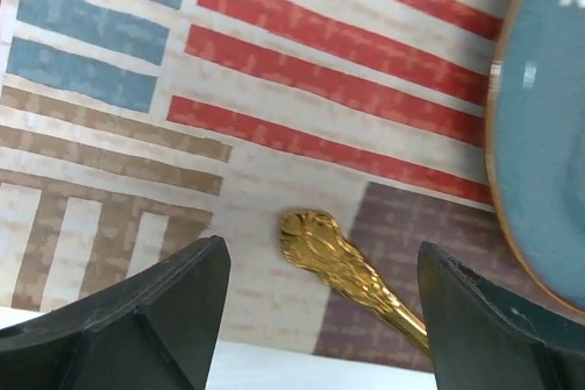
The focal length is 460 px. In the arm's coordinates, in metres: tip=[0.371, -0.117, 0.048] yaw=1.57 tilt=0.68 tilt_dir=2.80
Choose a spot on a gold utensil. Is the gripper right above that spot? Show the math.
Gold utensil: at (315, 246)
Going straight down, the gripper lands at: (291, 214)
Offset right in the image: about 0.010 m
Offset up in the image: about -0.014 m
Image right, in the arm's axes = (cos(yaw), sin(yaw)) = (cos(1.57), sin(1.57)) = (0.001, 1.000)
Image up, in the arm's axes = (-sin(yaw), cos(yaw)) = (-1.000, 0.001)
Move = offset right * image right + offset up * image up = 0.010 * (0.001, 1.000) + (-0.014) * (-1.000, 0.001) = (0.014, 0.010) m
Target = tip + move = (0.371, -0.117) + (0.014, 0.010) = (0.385, -0.107) m
Distance to move = sqrt(0.014^2 + 0.010^2) = 0.017 m
Lined up (within 0.02 m)? 0.017 < 0.02, so yes
